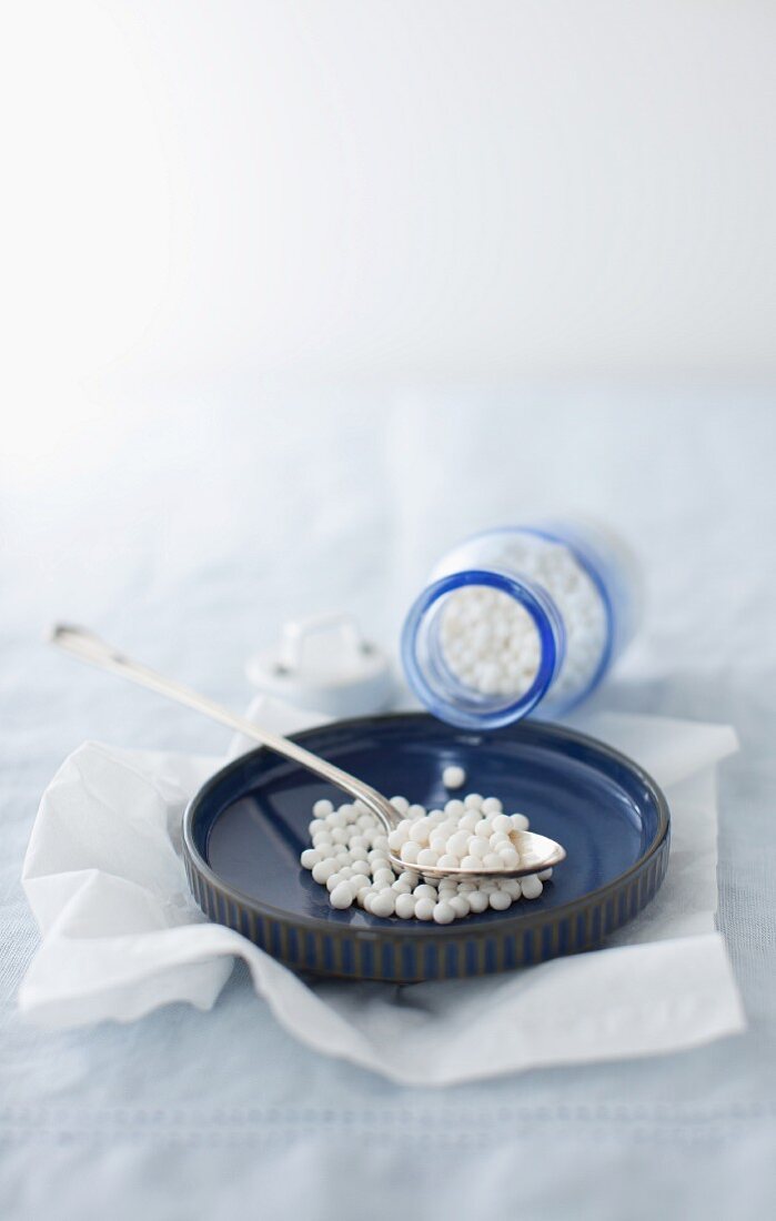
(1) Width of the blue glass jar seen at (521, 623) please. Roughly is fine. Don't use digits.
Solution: sixty-two millimetres
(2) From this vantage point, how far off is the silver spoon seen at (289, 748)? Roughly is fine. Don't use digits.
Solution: five hundred fifty-eight millimetres
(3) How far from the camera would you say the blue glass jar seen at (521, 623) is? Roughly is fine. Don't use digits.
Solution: six hundred nineteen millimetres
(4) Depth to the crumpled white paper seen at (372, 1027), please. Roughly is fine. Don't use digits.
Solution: four hundred sixty-eight millimetres
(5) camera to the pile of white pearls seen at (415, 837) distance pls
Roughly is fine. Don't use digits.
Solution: five hundred seventeen millimetres
